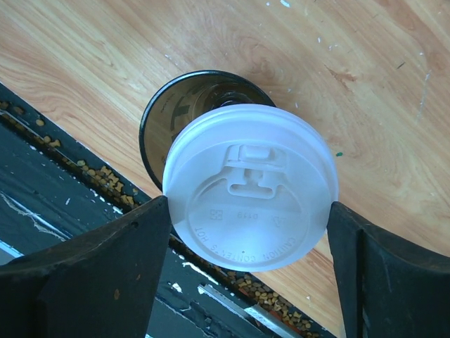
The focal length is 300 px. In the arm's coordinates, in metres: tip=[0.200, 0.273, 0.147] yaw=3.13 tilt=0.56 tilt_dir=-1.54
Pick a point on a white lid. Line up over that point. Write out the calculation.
White lid: pixel (249, 177)
Where the gripper would land: (248, 203)
Error right in the image: about 0.002 m
Error up in the image: about 0.017 m
Image right, in the arm's axes = (cos(yaw), sin(yaw)) = (cos(3.13), sin(3.13)) = (-1.000, 0.012)
Image up, in the arm's axes = (-sin(yaw), cos(yaw)) = (-0.012, -1.000)
Move = error right * image right + error up * image up = 0.002 * (-1.000, 0.012) + 0.017 * (-0.012, -1.000) = (-0.002, -0.017) m
Target = tip + move = (0.200, 0.273) + (-0.002, -0.017) = (0.198, 0.256) m
Distance to move = sqrt((-0.002)^2 + (-0.017)^2) = 0.017 m
Lined up to begin with (within 0.02 m)? 0.017 < 0.02, so yes
